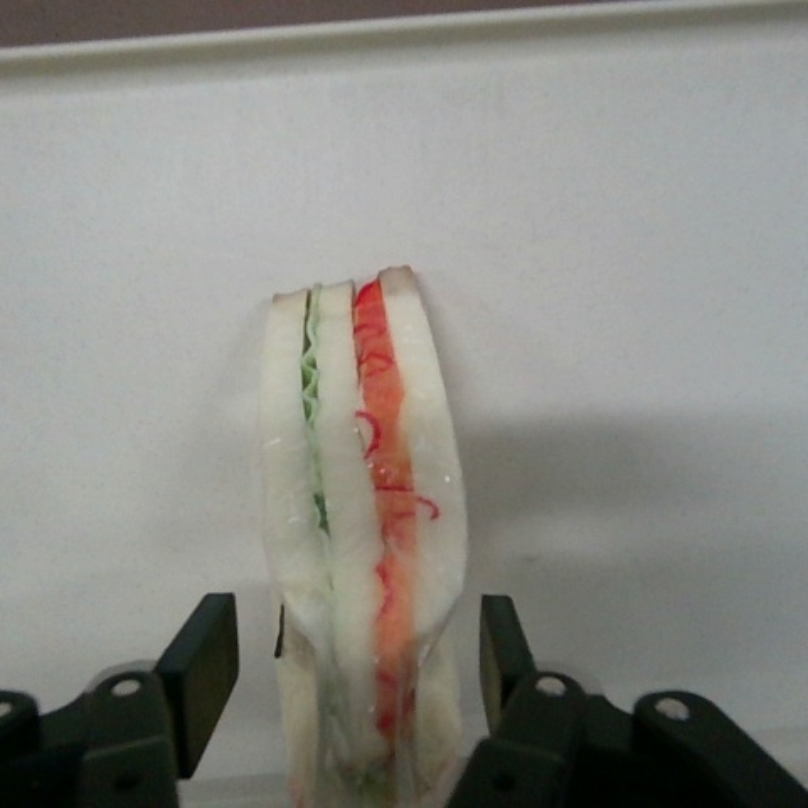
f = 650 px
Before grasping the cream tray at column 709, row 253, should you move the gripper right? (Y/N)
Y
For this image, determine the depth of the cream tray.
It's about 0.215 metres away.
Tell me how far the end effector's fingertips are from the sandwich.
approx 0.032 metres
